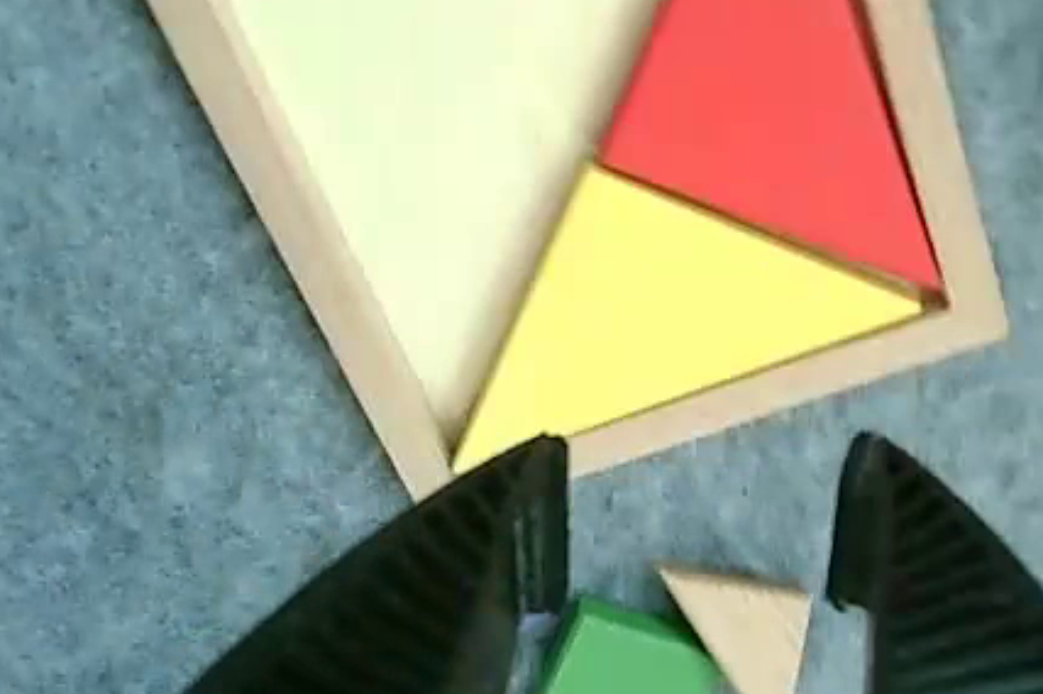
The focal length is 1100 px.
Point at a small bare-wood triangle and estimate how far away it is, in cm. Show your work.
Location: (751, 636)
Edges: (716, 660), (809, 598)
Apparent span = √((809 - 716)² + (660 - 598)²) = 112 px
True span ≈ 2.4 cm
Distance from the camera = focal length · true span / apparent span = 1100 · 2.4 / 112 = 23.6 cm
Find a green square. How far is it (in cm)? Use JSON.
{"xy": [619, 683], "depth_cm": 23.6}
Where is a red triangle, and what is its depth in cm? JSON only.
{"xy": [770, 79], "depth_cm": 18.8}
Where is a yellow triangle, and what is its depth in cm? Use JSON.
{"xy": [663, 299], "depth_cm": 20.3}
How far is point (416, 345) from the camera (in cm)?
20.9
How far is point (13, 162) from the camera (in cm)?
20.1
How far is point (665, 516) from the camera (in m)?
0.234
